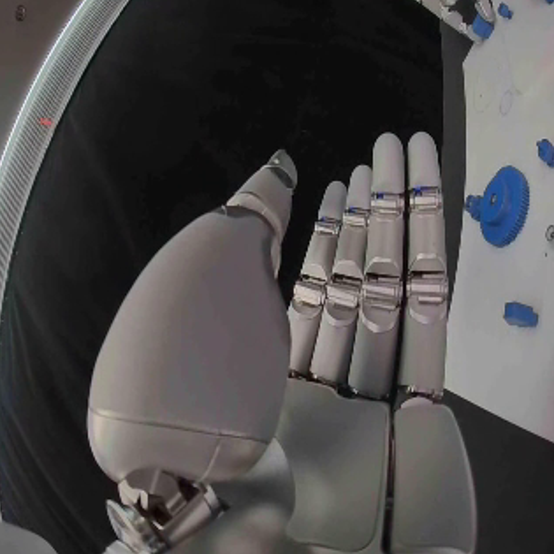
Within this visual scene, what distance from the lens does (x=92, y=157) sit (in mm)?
677

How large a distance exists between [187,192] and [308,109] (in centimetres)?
39.9

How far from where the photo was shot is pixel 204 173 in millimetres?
619

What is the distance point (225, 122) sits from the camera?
2.076ft

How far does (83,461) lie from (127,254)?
2.005 ft

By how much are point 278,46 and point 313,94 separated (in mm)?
211

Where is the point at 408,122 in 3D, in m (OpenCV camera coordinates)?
(0.408, -0.362, 0.603)

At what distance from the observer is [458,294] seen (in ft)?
0.72

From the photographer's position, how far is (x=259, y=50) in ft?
2.16

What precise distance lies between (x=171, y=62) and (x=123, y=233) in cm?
54.5

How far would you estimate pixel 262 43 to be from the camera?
0.66 metres

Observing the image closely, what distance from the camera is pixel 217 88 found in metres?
0.65

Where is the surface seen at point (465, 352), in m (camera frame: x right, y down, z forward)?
(0.181, 0.063, 0.190)

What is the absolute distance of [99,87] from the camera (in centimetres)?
72.5

